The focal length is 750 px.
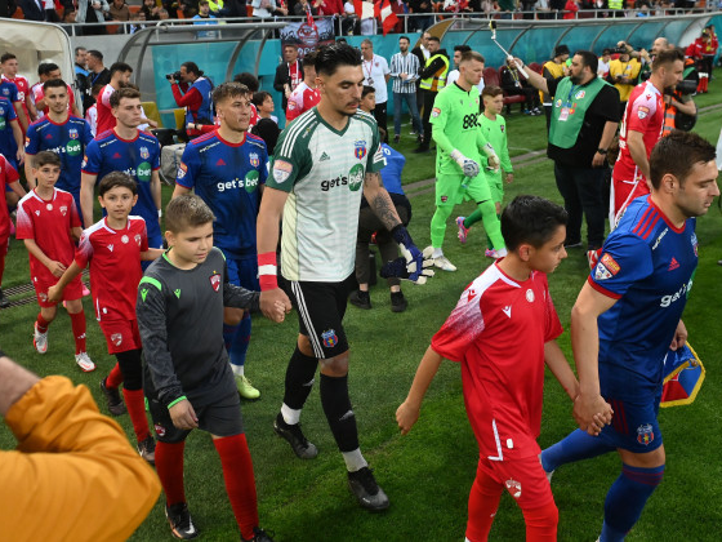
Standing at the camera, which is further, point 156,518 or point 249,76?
point 249,76

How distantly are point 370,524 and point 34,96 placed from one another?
10.4 meters

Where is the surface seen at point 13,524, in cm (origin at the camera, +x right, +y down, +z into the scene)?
(-69, 50, 147)

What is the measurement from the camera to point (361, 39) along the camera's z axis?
1888cm

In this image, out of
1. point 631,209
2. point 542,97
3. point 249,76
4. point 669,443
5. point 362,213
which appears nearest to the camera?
point 631,209

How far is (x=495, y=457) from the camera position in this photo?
3.42 m

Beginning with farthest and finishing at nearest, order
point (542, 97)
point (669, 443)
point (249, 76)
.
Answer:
point (542, 97) > point (249, 76) > point (669, 443)

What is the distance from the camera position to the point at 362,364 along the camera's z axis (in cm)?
655

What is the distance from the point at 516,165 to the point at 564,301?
7420 millimetres

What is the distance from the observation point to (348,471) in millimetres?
4613

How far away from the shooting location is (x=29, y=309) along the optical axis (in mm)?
8358

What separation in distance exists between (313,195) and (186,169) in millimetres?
1720

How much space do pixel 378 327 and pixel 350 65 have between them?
357 cm

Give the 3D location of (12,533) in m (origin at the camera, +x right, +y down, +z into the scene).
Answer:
(-0.69, 0.52, 1.48)

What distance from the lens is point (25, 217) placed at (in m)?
6.29

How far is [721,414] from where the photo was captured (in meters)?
5.51

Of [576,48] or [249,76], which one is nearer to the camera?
[249,76]

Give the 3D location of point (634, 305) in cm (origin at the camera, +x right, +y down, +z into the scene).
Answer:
(126, 16, 349)

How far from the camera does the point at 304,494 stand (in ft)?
15.4

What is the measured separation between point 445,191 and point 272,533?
5.28m

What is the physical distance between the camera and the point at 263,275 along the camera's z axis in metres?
4.27

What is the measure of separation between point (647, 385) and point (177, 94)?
1245 centimetres

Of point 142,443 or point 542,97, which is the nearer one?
point 142,443
